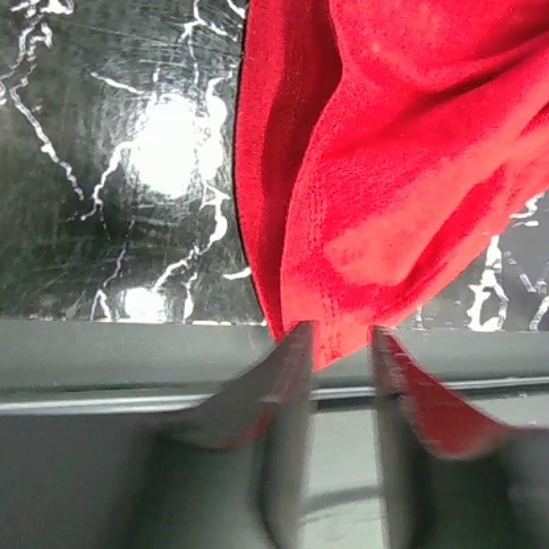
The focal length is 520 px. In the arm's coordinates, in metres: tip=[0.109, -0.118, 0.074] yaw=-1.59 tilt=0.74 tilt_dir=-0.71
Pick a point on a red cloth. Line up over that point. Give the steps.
Red cloth: pixel (424, 89)
Spot straight below the gripper: (259, 274)
Offset right in the picture ≈ 0.073 m
Offset up in the picture ≈ 0.071 m
Picture right, in the arm's axes = (cos(yaw), sin(yaw)) = (cos(-1.59), sin(-1.59)) = (-0.019, -1.000)
Picture up, in the arm's axes = (-sin(yaw), cos(yaw)) = (1.000, -0.019)
Move = offset right × picture right + offset up × picture up = 0.073 × (-0.019, -1.000) + 0.071 × (1.000, -0.019) = (0.070, -0.074) m
New position = tip + move = (0.109, -0.118) + (0.070, -0.074) = (0.179, -0.192) m
Distance to move = √(0.070² + (-0.074)²) = 0.102 m
Lined up to begin with (within 0.02 m)? 0.102 ≥ 0.02, so no
